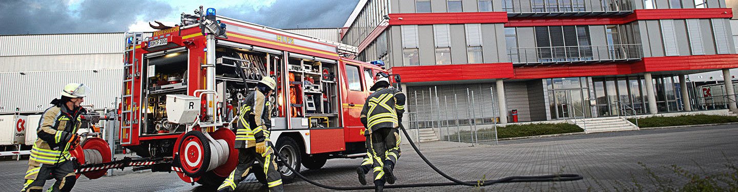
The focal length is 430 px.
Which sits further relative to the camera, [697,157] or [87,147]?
[697,157]

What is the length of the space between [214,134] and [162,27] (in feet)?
7.47

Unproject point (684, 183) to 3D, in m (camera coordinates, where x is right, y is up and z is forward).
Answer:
(3.64, -1.01, 4.93)

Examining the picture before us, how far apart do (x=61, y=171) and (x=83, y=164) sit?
1102mm

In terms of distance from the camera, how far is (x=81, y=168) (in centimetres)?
564

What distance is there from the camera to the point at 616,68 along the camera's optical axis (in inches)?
1076

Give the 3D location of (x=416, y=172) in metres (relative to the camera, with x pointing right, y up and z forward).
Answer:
(0.90, -1.45, 8.05)

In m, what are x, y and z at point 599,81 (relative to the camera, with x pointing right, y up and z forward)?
(15.24, 0.95, 28.31)

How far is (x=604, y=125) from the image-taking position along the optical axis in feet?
78.2

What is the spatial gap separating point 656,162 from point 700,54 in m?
25.4

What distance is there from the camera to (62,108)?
16.5 feet

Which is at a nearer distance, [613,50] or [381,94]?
[381,94]

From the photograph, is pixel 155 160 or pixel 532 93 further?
pixel 532 93

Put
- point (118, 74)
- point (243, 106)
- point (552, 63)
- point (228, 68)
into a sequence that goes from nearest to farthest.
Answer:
point (243, 106), point (228, 68), point (552, 63), point (118, 74)

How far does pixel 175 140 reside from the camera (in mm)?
6496

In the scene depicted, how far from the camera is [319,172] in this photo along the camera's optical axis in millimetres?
9258

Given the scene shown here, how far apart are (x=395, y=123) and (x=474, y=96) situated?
21.4 meters

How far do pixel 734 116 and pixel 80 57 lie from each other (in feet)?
145

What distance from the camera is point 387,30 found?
24.9 m

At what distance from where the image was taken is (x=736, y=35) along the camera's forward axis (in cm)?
3772

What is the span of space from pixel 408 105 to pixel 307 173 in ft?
55.9

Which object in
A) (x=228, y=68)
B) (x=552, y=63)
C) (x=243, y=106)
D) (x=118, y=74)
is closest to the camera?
(x=243, y=106)

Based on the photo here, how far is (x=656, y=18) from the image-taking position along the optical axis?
26.8 metres
